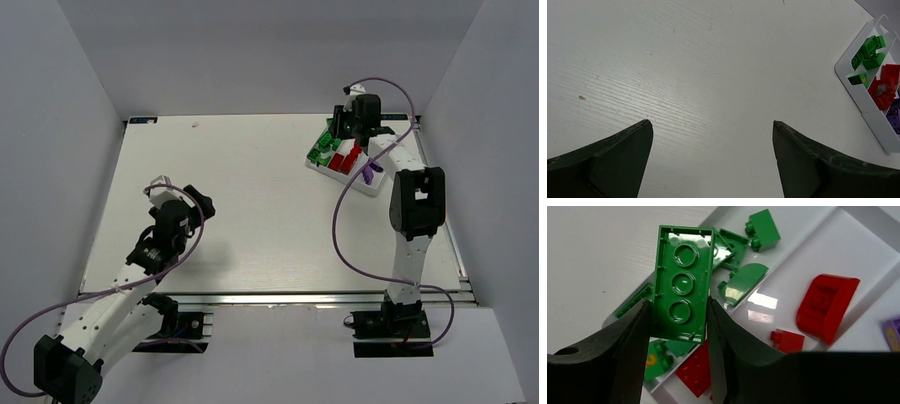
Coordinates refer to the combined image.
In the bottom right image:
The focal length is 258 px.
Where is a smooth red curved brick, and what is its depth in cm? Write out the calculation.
Location: (826, 305)
Edge pixels: (811, 336), (837, 276)
Apparent span = √((837 - 811)² + (336 - 276)²) = 65 px
Real span ≈ 5.9 cm
Distance from the camera = focal length × real span / apparent span = 258 × 5.9 / 65 = 23.4 cm
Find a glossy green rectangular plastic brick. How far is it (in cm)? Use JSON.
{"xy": [683, 280], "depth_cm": 14.3}
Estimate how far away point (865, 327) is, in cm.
24.1
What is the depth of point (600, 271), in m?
0.295
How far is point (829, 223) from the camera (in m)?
0.260
